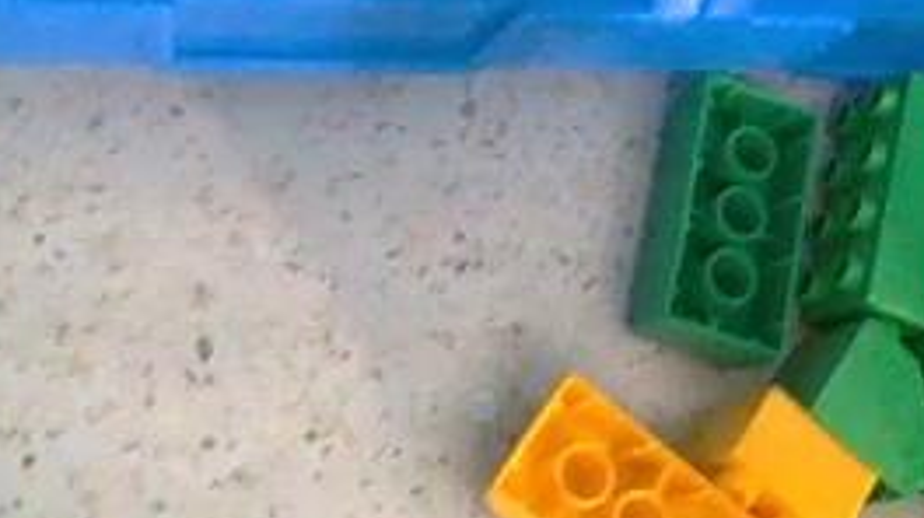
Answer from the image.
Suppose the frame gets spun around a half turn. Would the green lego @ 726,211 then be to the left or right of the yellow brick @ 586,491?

left

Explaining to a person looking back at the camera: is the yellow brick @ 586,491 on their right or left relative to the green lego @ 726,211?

right

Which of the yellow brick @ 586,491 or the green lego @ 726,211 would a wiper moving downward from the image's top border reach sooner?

the green lego

